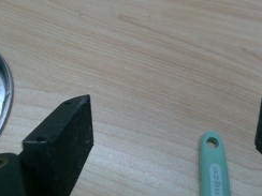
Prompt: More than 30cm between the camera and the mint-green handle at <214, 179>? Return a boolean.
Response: false

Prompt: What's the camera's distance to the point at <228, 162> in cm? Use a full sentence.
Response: By my estimate, the point at <228, 162> is 15.1cm from the camera.

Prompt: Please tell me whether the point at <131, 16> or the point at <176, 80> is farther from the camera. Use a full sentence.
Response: Of the pair the point at <131, 16> and the point at <176, 80>, the one farther out is the point at <131, 16>.

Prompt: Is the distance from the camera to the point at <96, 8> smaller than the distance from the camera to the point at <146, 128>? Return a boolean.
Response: false

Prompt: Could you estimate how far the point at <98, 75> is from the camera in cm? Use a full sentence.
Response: The camera sees the point at <98, 75> at a depth of 19.2cm.

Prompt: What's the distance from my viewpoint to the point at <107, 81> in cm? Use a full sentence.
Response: The picture puts the point at <107, 81> at a depth of 18.8cm.

